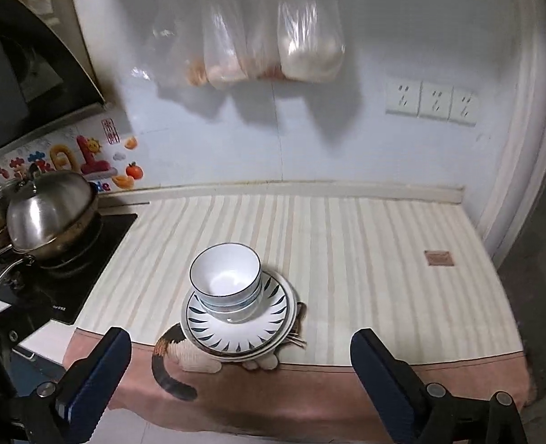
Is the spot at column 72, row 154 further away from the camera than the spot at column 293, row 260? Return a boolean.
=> True
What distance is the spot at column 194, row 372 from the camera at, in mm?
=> 413 millimeters.
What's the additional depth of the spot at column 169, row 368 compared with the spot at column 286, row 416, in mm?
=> 60 millimeters.
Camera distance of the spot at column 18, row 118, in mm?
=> 395 millimeters.
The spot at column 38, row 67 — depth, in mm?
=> 423 millimeters.
